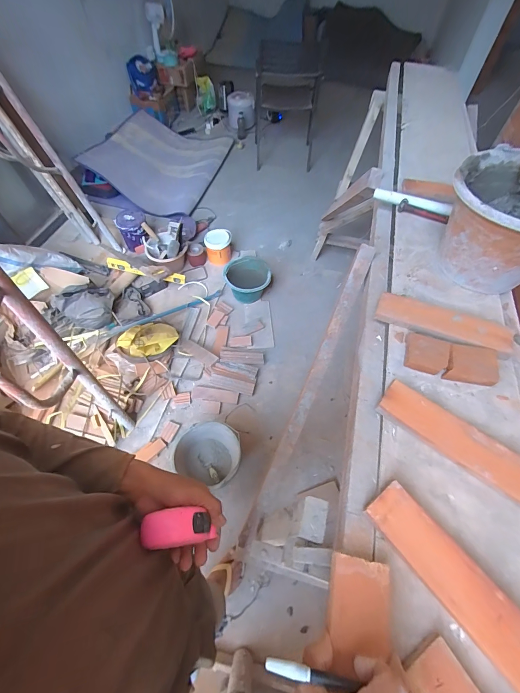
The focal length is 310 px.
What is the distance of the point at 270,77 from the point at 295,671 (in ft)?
9.791

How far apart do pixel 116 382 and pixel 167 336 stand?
0.321m

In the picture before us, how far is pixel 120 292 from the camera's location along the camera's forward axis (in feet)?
5.957

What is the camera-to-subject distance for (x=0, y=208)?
6.212 ft

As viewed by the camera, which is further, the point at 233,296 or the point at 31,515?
the point at 233,296

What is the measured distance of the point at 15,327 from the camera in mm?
1587

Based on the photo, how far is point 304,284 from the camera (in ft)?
6.754

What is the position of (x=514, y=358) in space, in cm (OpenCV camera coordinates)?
(42.8, 2.1, 52.4)

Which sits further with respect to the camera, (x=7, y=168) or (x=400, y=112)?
(x=7, y=168)

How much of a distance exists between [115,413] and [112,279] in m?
0.937

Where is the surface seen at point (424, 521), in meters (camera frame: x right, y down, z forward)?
(0.197, 0.209, 0.373)

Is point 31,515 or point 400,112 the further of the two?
point 400,112

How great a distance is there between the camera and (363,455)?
1.467 feet

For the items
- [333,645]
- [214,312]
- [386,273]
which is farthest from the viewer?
[214,312]

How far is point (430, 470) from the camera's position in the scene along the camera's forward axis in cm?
42.9

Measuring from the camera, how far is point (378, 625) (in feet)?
1.044

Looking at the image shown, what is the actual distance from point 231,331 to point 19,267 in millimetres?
1138

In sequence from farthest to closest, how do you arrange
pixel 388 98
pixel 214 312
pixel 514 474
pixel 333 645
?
pixel 214 312, pixel 388 98, pixel 514 474, pixel 333 645

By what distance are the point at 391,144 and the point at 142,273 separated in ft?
4.494

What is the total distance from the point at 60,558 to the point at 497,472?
49.5 centimetres

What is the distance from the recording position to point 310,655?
0.968 ft

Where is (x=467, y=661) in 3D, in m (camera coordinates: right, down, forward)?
(0.218, 0.330, 0.327)

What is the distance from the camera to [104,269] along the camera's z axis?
1.880 m
